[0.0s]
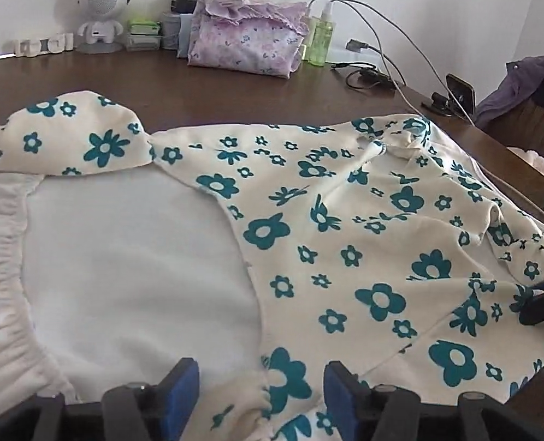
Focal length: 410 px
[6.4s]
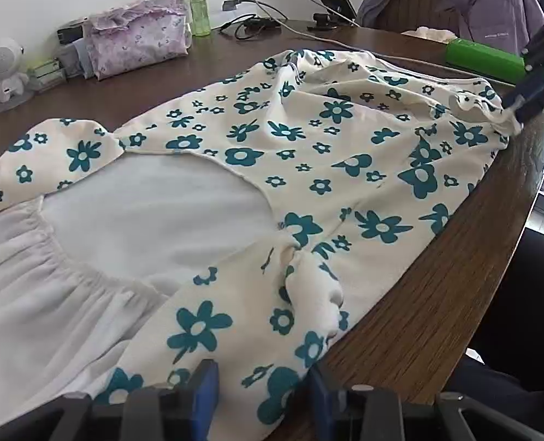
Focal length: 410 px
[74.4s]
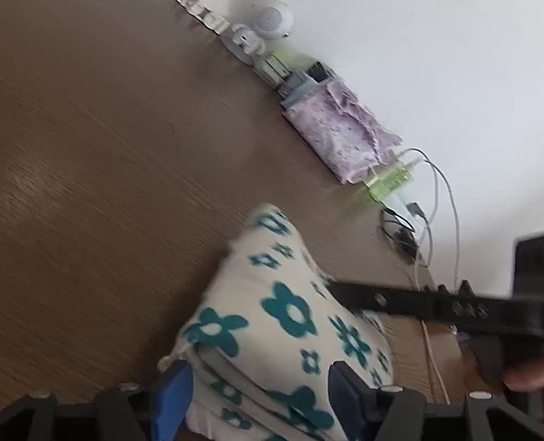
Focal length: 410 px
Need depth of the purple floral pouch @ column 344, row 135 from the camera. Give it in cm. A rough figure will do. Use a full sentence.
The camera's distance to the purple floral pouch @ column 344, row 135 comes out to 64 cm.
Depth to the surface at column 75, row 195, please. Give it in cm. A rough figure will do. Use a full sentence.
Relative to the camera, the surface at column 75, row 195 sits at a depth of 20 cm.
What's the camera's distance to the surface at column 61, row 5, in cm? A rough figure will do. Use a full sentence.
From the lens, the surface at column 61, row 5 is about 33 cm away.
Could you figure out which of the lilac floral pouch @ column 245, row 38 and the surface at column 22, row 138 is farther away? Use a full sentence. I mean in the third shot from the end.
Between the lilac floral pouch @ column 245, row 38 and the surface at column 22, row 138, the greater distance from the camera belongs to the lilac floral pouch @ column 245, row 38.
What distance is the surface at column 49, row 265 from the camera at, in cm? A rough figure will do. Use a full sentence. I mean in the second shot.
From the lens, the surface at column 49, row 265 is about 23 cm away.
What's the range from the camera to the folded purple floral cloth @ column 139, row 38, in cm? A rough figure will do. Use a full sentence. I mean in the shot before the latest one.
From where the picture was taken, the folded purple floral cloth @ column 139, row 38 is about 58 cm away.
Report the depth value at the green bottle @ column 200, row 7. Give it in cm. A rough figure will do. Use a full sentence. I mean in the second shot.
The distance from the camera to the green bottle @ column 200, row 7 is 74 cm.
